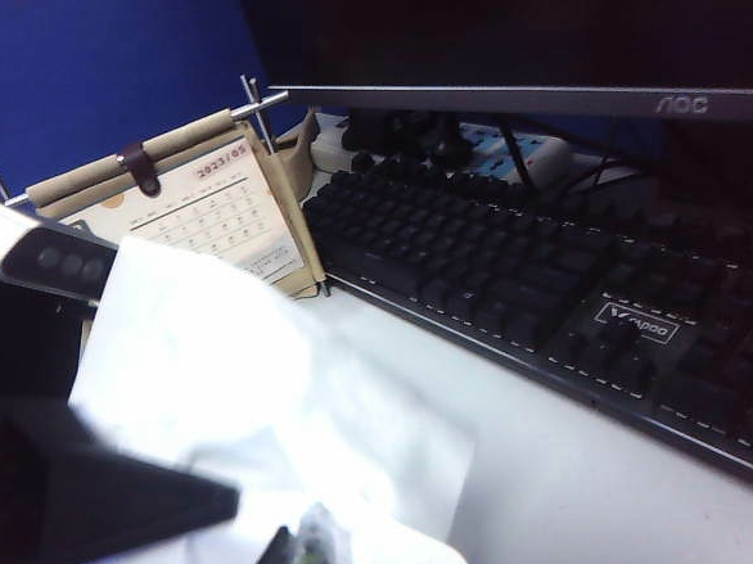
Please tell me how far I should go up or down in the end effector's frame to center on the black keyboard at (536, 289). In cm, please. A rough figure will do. It's 10cm down in the gripper's frame.
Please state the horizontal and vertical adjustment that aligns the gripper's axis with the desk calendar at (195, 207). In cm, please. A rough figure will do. Shift 12cm to the left and 9cm down.
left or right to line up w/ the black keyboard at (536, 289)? Looks like right.
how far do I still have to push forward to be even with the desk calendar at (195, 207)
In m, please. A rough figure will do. That'd be 0.36m.
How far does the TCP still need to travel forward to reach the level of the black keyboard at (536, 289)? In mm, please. 254mm in the pointing direction.
